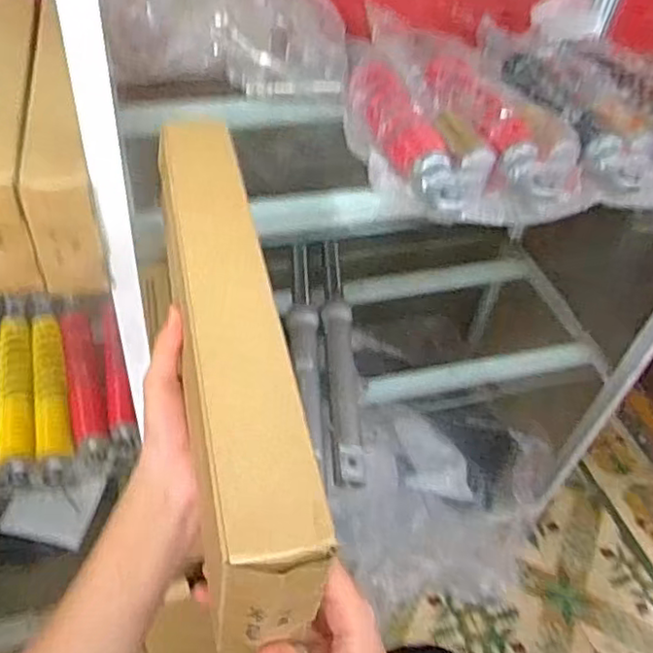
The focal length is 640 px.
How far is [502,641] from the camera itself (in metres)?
1.180

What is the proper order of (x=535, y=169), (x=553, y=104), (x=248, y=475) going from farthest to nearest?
1. (x=553, y=104)
2. (x=535, y=169)
3. (x=248, y=475)

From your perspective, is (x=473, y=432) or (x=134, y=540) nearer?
(x=134, y=540)

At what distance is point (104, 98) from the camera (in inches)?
18.03

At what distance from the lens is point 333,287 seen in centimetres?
106.1

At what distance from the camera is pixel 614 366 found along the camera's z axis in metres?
1.072

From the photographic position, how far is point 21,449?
80.8 centimetres

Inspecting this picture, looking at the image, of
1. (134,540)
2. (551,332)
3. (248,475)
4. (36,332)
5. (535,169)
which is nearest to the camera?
(248,475)

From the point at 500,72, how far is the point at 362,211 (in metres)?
0.302

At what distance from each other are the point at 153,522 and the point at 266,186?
56.4 cm

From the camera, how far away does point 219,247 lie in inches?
16.58

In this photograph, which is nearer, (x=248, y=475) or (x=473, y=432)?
(x=248, y=475)

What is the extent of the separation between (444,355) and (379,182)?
754mm

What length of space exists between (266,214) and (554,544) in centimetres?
98.3

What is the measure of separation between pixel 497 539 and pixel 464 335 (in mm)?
425

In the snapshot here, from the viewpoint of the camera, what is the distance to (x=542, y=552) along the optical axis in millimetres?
1302

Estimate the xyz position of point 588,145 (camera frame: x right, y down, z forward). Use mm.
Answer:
(297, -205, 737)

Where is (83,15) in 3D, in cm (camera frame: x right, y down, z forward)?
(-15.8, -20.2, 41.2)

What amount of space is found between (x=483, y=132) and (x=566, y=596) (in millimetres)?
956

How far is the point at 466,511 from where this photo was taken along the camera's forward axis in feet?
3.905

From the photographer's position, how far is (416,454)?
118.7 centimetres

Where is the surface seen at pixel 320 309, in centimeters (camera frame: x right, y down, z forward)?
(-1.0, -2.7, 102.4)

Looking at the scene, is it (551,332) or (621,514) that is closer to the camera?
(551,332)
